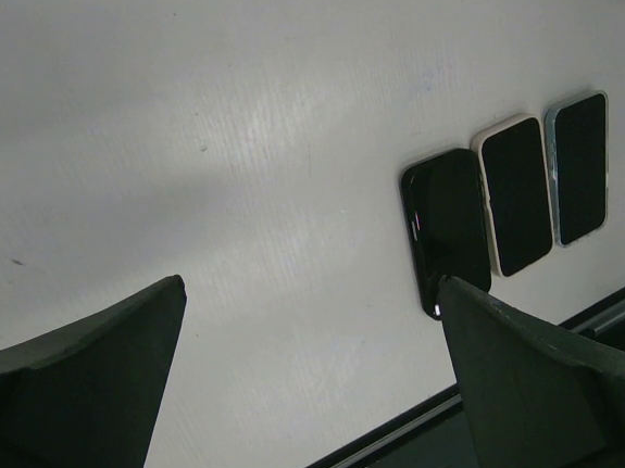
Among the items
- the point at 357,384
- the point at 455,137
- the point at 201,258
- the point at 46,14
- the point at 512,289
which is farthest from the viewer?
the point at 512,289

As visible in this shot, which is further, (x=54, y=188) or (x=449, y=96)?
(x=449, y=96)

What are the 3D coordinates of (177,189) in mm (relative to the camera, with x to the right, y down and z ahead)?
(-91, -30, 288)

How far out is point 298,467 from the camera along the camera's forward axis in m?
0.394

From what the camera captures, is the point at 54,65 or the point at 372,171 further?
the point at 372,171

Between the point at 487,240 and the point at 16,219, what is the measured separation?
1.235 ft

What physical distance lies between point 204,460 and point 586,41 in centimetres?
50.9

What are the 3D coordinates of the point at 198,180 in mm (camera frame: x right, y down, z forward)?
(-78, -36, 292)

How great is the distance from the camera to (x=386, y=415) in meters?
0.420

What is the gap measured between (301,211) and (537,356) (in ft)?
0.830

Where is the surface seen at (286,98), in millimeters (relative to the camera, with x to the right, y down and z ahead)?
(-18, -96, 301)

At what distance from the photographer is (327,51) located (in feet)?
0.995

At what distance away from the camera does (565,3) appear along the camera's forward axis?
37.5 cm

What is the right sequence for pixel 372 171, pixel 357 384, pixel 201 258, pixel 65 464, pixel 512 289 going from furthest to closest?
pixel 512 289 > pixel 357 384 > pixel 372 171 > pixel 201 258 > pixel 65 464

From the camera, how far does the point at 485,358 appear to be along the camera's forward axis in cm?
10.9

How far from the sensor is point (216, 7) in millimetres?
269

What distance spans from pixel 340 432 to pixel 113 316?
0.351 metres

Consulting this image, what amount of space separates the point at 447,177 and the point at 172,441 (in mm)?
311

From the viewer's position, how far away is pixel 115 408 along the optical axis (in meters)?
0.099

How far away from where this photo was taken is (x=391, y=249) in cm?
36.9

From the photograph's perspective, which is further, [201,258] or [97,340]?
[201,258]

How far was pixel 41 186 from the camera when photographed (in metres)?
0.257

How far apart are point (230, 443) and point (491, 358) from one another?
1.027 feet
